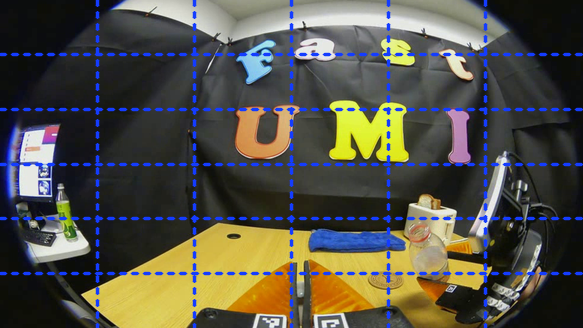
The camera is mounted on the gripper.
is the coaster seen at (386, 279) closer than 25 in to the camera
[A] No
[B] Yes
[B]
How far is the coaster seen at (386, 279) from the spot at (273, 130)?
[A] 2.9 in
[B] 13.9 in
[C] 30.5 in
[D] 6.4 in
[C]
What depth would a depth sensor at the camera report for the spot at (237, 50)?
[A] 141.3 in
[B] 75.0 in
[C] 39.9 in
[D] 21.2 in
[C]
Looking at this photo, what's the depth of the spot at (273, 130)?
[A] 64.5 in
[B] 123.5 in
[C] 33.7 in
[C]
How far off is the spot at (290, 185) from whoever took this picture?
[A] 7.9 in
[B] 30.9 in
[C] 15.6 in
[B]
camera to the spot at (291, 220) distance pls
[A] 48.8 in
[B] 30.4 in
[B]
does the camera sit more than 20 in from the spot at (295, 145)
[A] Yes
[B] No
[A]
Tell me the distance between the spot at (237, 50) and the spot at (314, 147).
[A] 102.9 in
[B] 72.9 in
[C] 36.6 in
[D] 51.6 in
[C]
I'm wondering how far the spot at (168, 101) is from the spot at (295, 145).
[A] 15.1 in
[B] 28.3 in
[B]
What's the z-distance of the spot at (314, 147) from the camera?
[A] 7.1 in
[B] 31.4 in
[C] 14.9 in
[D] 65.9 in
[B]
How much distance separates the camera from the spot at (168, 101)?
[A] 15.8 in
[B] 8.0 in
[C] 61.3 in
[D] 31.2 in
[D]
